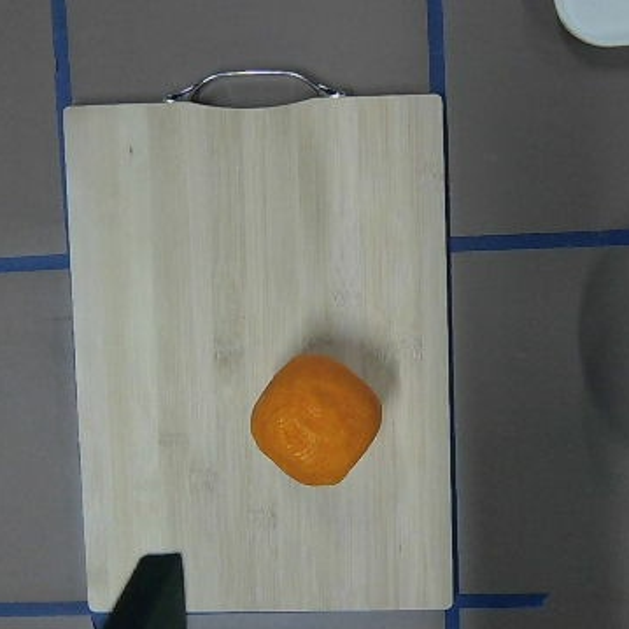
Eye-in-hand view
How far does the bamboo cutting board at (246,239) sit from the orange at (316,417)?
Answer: Around 13.0 cm
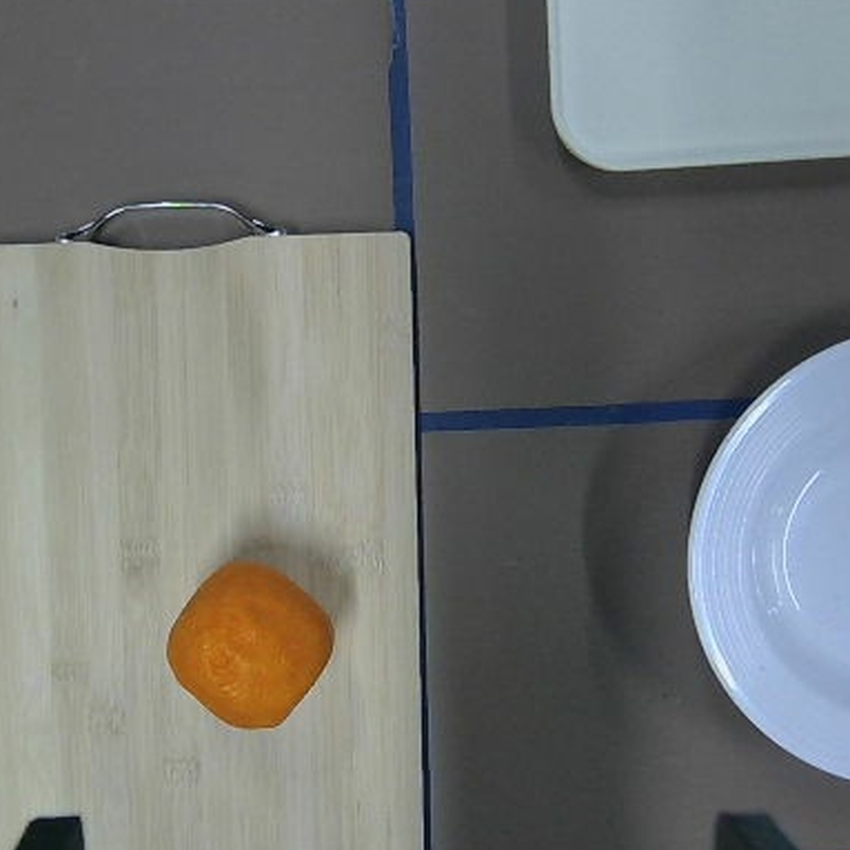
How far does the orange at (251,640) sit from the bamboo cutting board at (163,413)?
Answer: Around 13.0 cm
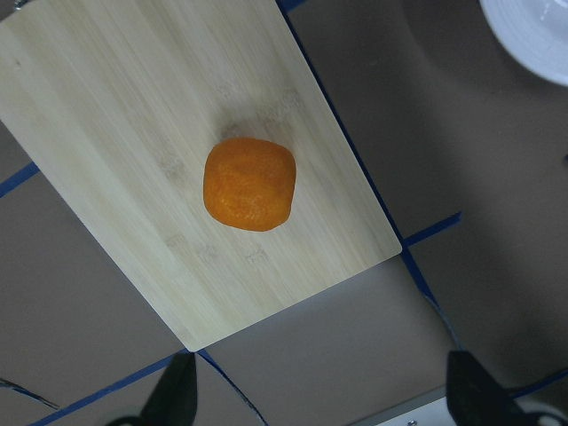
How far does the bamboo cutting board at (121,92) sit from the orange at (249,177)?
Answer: Around 12.2 cm
